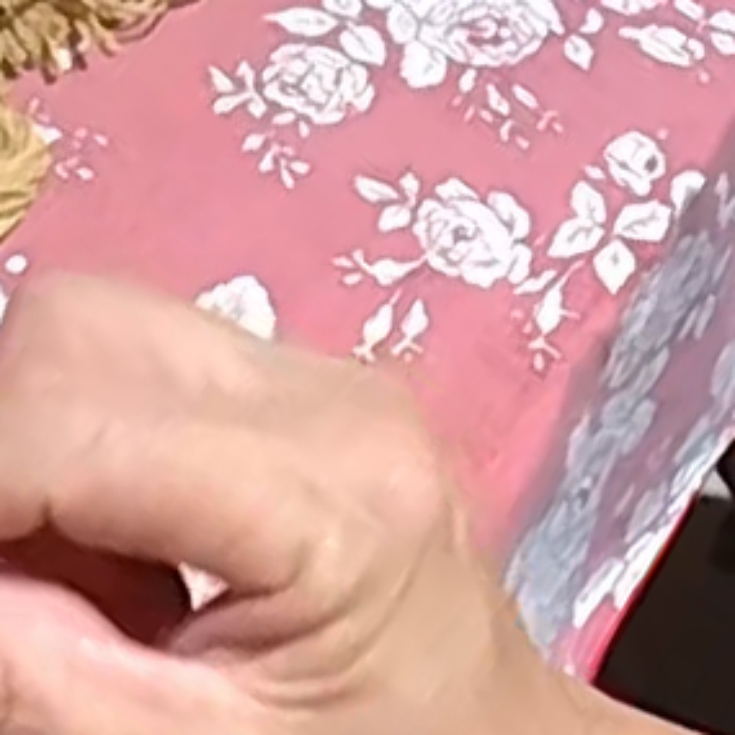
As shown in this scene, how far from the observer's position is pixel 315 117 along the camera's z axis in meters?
0.460

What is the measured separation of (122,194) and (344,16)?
9.3 centimetres

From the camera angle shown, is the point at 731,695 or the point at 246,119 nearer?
the point at 246,119

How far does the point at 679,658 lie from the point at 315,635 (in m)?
1.099

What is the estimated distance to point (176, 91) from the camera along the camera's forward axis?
465mm

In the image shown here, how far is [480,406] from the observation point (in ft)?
1.297

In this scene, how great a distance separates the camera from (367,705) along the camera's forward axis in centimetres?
21.9

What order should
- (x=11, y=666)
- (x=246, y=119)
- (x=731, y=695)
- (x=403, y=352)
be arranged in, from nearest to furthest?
1. (x=11, y=666)
2. (x=403, y=352)
3. (x=246, y=119)
4. (x=731, y=695)

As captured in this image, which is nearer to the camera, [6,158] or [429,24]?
[6,158]

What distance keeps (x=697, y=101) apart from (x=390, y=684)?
283mm

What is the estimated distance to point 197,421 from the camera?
21.2cm

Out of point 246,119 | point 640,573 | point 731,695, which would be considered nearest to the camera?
point 246,119

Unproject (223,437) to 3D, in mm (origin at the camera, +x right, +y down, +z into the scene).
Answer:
(-19, 9, 211)

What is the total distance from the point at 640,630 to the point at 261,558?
43.15 inches

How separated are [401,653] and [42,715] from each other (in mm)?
47

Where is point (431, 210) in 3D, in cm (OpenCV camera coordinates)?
(1.8, -4.4, 43.5)

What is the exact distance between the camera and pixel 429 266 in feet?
1.386

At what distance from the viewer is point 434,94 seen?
18.28 inches

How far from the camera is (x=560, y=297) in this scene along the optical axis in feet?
1.359

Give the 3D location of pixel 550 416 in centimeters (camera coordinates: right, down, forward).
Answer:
(4.6, 1.2, 39.4)

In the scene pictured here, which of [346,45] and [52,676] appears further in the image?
[346,45]

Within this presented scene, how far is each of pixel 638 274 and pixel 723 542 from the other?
0.847m

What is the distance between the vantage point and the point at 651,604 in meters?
1.264
